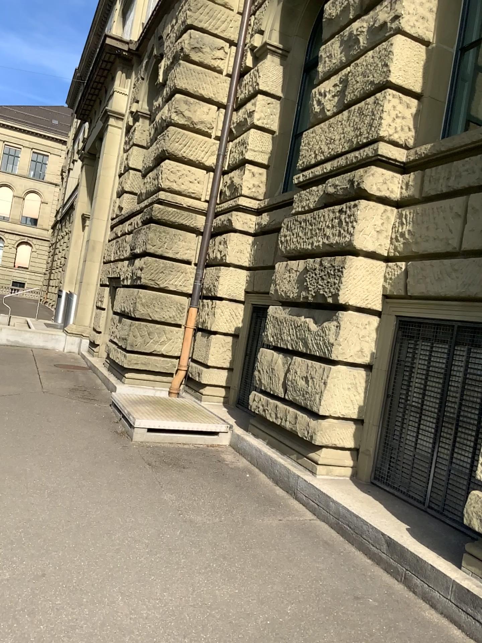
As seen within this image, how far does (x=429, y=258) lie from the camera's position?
14.5ft

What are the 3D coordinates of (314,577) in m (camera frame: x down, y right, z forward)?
(1.65, 0.46, 3.35)

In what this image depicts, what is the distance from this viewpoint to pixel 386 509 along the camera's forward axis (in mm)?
4266

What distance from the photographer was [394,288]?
4750 mm

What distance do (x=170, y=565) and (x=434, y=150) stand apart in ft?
12.4

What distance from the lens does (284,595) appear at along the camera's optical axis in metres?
3.07

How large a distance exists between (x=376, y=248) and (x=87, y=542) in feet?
11.1

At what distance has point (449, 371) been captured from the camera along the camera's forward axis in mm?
4312

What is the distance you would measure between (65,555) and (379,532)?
2086 mm

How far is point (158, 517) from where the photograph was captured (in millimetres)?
3770

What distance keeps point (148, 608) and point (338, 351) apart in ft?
9.29

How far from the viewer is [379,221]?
4949mm

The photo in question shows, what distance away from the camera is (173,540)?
3492mm

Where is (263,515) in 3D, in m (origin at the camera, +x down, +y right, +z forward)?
(1.54, 0.18, 4.11)

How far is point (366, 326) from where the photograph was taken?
4.91 m

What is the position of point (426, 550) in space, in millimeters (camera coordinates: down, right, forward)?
(1574, 1248, 3574)

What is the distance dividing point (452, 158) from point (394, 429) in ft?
7.90
